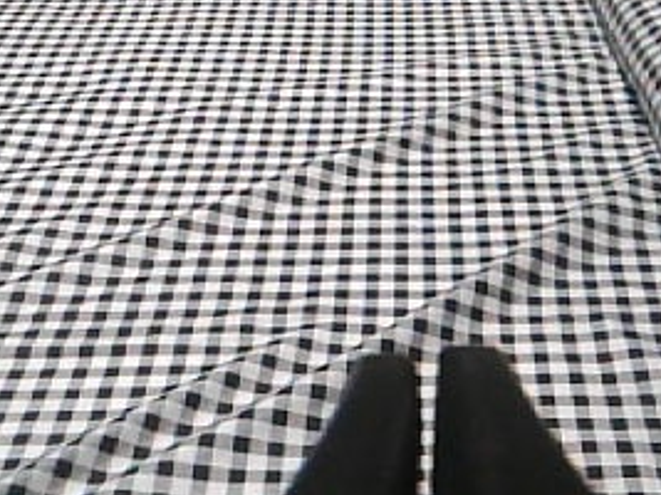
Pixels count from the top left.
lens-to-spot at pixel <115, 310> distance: 877 mm
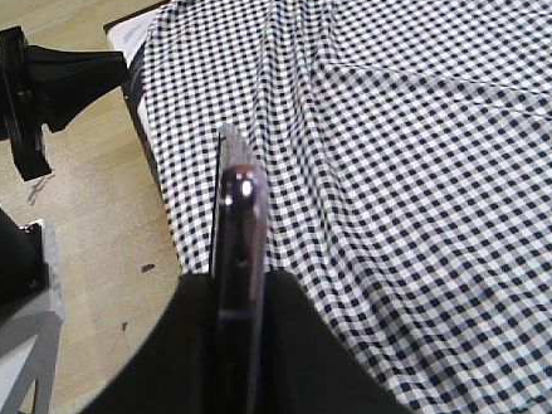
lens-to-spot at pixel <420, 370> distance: 739 mm
